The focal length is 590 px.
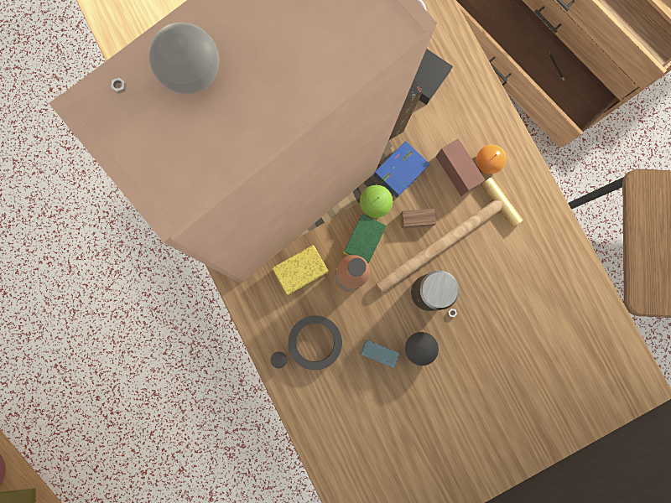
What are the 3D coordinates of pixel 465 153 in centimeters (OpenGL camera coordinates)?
(26.0, 19.6, -117.8)

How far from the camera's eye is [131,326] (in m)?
2.093

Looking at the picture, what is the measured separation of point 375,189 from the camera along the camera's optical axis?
116.5cm

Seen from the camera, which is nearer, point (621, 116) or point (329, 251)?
point (329, 251)

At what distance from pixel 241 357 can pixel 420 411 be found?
3.456 ft

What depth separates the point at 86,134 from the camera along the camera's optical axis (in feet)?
1.953

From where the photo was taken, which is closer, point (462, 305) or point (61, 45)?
point (462, 305)

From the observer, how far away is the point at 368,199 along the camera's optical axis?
45.74 inches

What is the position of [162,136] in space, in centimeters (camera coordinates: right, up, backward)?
(-17.6, 11.8, -59.8)

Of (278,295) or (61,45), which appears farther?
(61,45)

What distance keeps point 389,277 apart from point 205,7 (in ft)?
2.251

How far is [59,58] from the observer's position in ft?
7.218

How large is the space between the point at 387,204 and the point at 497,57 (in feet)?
3.754

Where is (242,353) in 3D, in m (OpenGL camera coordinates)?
(-0.331, -0.364, -2.096)

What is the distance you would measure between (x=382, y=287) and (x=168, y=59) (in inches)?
28.48

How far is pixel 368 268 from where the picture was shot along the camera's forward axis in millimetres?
1057

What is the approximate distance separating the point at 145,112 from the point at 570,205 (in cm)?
186.9

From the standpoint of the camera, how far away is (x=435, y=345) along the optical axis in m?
1.135

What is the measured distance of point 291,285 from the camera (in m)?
1.153

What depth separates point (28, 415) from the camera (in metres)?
2.044

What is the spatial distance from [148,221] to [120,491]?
1.764 metres
